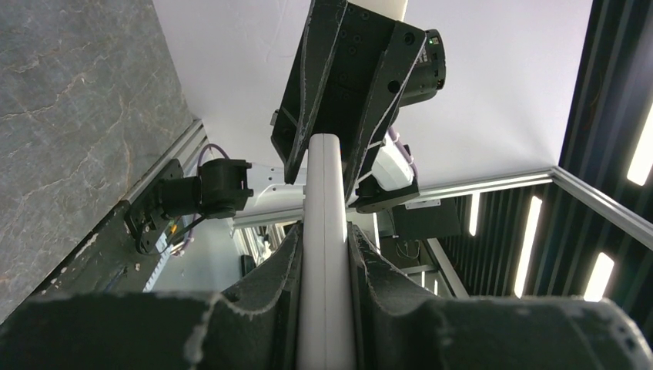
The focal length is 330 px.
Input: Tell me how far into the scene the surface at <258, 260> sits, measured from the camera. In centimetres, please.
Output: 110.0cm
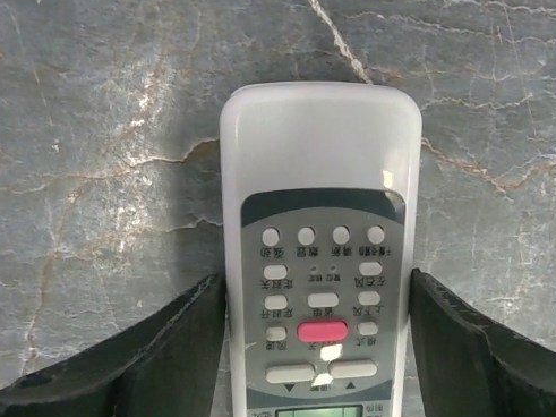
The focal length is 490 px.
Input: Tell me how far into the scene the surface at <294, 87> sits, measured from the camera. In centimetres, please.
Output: 12.4cm
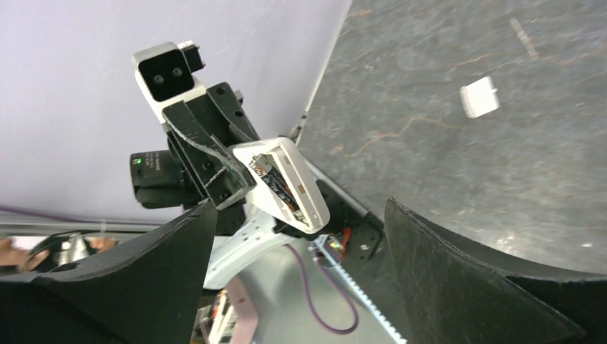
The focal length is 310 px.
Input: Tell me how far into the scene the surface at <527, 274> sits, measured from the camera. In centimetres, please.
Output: 6.2cm
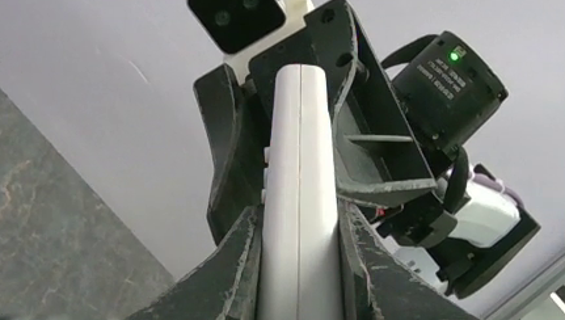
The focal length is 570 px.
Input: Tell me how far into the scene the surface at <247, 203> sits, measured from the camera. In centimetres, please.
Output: 21.4cm
